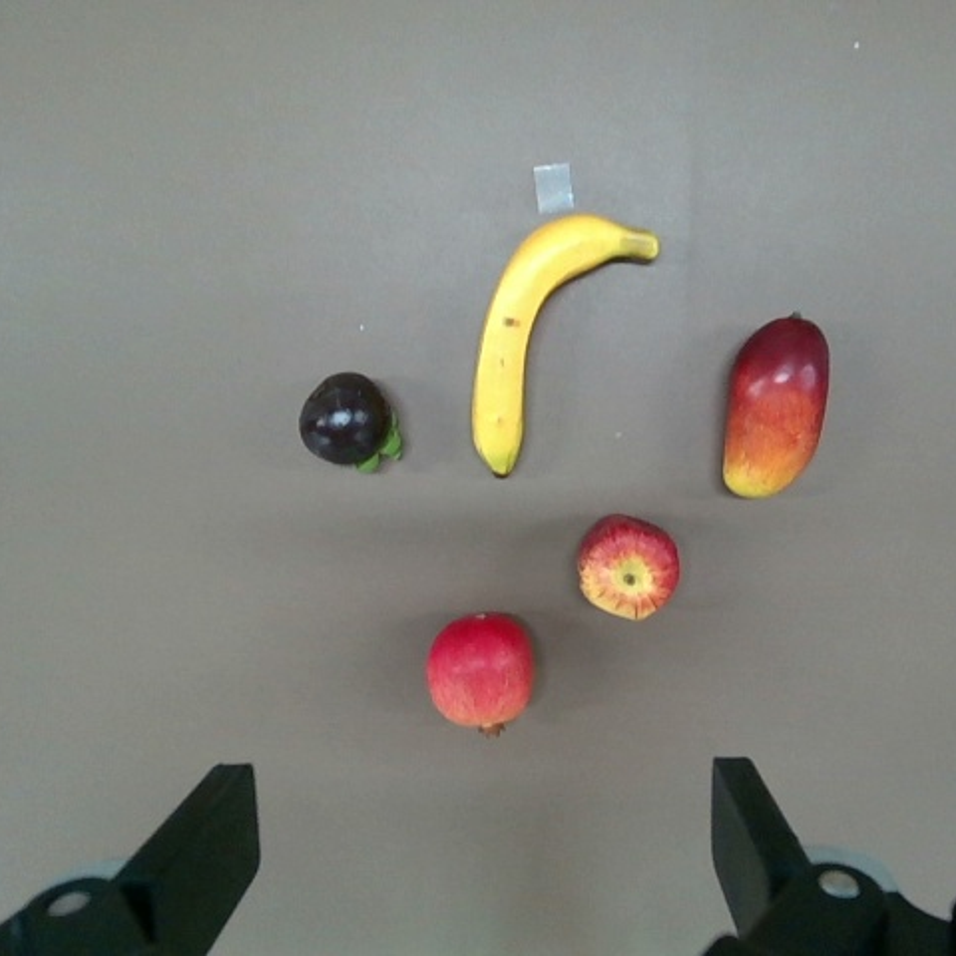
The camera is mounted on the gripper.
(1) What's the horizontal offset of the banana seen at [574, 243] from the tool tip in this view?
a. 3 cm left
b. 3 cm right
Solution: b. 3 cm right
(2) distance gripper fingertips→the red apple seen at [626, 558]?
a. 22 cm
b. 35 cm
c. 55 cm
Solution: b. 35 cm
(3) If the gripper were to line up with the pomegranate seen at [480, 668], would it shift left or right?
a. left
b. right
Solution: a. left
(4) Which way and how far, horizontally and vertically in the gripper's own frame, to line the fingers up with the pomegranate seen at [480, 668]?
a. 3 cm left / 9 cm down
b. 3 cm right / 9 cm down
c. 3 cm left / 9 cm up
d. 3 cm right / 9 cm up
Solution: a. 3 cm left / 9 cm down
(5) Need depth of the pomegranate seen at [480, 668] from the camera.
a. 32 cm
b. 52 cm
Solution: b. 52 cm
